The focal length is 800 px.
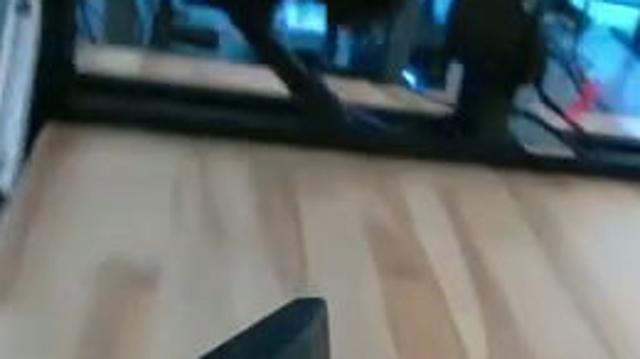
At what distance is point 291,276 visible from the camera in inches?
20.78

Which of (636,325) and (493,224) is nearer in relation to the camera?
(636,325)

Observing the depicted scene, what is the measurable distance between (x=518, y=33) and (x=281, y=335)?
60.2 centimetres

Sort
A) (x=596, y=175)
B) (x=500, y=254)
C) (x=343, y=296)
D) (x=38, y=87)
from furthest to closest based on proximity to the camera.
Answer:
(x=596, y=175) > (x=38, y=87) > (x=500, y=254) > (x=343, y=296)

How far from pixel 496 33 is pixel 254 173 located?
0.753ft

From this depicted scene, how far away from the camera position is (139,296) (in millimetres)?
486

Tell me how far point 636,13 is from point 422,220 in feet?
14.088

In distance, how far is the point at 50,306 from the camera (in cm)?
46.9

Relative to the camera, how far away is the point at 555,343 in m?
0.494

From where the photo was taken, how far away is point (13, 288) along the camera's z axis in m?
0.479

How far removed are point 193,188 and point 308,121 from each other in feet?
0.445

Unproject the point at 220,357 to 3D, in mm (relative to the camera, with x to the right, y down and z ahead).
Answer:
(-10, 19, 87)

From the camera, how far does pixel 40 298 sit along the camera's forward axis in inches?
18.63

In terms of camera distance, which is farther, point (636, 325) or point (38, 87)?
point (38, 87)

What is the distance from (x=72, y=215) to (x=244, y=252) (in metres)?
0.112

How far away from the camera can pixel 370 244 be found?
0.577 m

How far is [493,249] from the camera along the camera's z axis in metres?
0.594

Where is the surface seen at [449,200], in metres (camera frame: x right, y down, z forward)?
(0.109, 0.017, 0.657)

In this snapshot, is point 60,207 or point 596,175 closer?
point 60,207

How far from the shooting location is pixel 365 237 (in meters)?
0.583

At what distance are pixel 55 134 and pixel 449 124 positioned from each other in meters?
0.333

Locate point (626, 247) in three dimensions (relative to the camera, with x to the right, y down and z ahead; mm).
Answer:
(254, 56, 629)

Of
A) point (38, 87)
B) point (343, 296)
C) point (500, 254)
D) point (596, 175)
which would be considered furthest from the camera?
point (596, 175)
